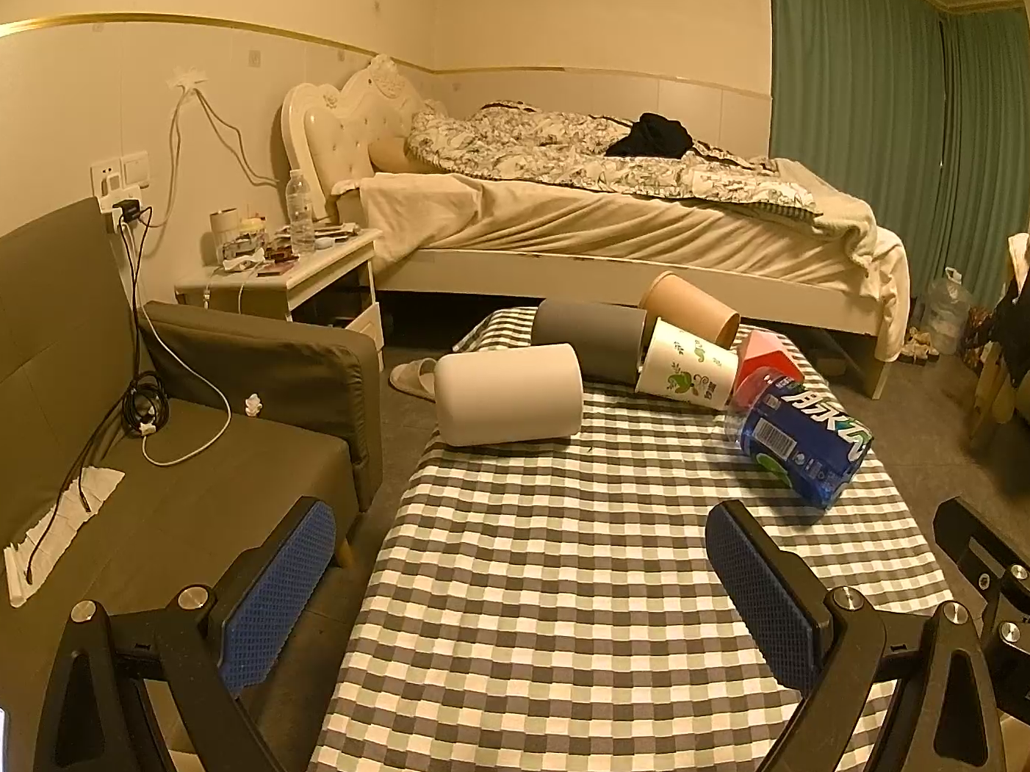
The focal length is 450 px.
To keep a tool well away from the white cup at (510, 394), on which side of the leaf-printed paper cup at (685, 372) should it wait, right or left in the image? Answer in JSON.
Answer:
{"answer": "right"}
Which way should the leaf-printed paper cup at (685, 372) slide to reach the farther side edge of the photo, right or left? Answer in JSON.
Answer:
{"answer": "left"}
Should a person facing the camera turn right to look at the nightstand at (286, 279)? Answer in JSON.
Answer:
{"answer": "yes"}
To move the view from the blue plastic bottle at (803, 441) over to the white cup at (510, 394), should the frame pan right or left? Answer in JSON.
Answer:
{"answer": "left"}
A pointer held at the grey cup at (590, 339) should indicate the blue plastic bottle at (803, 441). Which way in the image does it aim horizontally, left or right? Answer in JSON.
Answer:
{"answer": "right"}
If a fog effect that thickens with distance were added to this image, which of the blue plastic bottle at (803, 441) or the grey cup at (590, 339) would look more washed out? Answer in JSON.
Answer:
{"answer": "the grey cup"}
